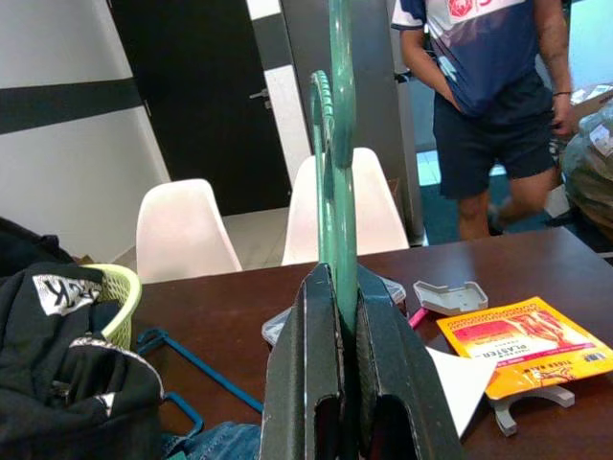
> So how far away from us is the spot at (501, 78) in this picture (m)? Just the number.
1.141
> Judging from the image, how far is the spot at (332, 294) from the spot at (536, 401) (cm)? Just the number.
35.1
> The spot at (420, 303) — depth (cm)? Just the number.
47.0
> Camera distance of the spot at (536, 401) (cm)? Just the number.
34.1
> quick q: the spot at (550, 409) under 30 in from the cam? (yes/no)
Yes.
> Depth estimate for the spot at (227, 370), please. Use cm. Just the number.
46.2
